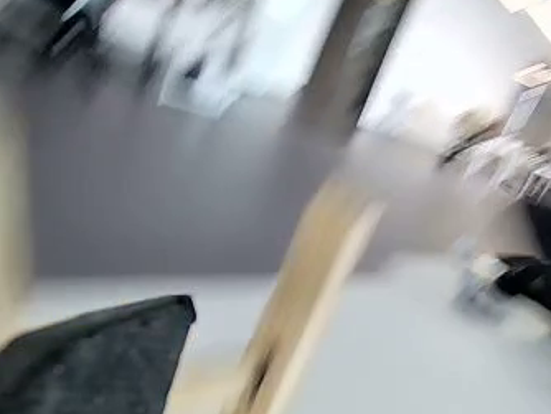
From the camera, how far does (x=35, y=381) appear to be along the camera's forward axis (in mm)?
64

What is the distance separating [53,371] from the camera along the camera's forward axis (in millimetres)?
67

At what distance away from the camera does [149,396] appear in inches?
3.43

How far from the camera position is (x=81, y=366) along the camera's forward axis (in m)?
0.072

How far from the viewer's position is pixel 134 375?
0.275 feet

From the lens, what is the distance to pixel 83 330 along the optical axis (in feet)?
0.243
